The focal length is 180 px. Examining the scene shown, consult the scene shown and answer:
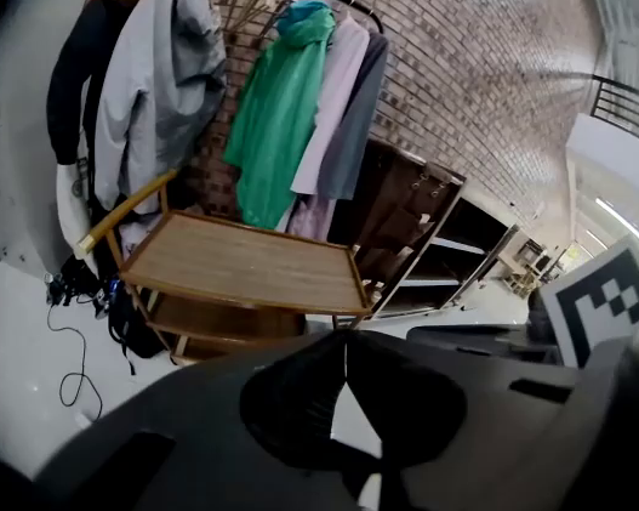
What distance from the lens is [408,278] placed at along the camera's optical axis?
0.97 meters

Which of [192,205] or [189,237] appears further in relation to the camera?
[192,205]

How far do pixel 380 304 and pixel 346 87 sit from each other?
988 millimetres

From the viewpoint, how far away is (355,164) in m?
0.50

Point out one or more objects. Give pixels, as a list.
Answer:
- grey coat (153,95)

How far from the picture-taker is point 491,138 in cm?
91.3

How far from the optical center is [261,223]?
0.61 m

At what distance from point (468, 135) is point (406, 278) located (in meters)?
1.13

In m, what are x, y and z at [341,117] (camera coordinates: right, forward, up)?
(0.052, 0.437, 0.391)

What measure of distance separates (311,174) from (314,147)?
7.7cm

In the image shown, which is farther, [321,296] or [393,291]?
[393,291]

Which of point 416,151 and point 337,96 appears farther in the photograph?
point 416,151

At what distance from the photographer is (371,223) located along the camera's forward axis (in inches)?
25.95

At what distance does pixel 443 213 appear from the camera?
0.64m

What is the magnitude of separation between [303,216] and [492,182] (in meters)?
1.86

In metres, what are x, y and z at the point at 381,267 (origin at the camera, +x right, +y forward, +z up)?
(0.276, 0.789, -0.056)

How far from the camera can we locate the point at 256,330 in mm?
583

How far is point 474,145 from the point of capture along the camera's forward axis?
3.092 ft
